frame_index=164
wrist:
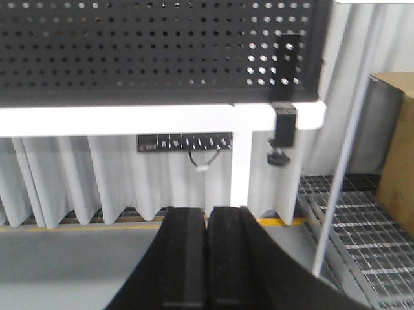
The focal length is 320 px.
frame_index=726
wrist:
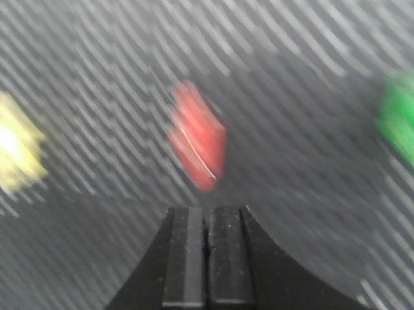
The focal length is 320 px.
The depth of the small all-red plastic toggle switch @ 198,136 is 271 mm.
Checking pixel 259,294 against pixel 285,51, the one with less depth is pixel 259,294.
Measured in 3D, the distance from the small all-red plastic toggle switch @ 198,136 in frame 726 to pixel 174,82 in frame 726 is 51 mm.
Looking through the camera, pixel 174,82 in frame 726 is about 274 mm away.
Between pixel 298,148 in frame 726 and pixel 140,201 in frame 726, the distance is 151 mm.
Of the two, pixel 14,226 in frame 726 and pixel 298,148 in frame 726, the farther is pixel 14,226 in frame 726.
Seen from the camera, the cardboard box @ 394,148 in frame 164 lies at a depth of 1164 mm.
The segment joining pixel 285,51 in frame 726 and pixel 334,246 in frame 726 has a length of 169 mm.
